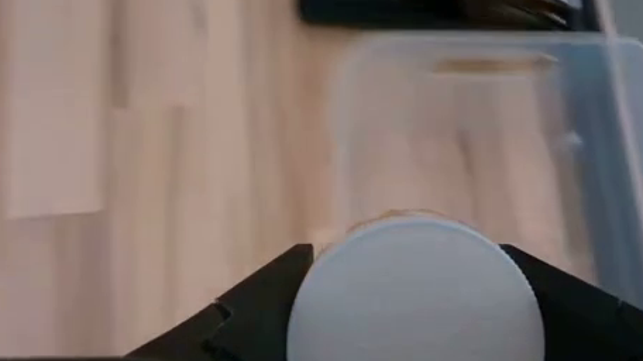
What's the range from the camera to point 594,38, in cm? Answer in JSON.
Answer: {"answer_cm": 17}
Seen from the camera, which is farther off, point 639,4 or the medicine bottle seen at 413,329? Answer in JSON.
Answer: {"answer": "point 639,4"}
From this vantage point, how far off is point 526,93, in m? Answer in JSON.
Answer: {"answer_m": 0.25}
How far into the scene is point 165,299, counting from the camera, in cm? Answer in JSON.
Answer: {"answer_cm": 22}
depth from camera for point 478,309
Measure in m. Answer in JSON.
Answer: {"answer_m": 0.08}
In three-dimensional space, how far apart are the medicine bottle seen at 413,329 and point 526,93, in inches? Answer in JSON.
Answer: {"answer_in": 8}
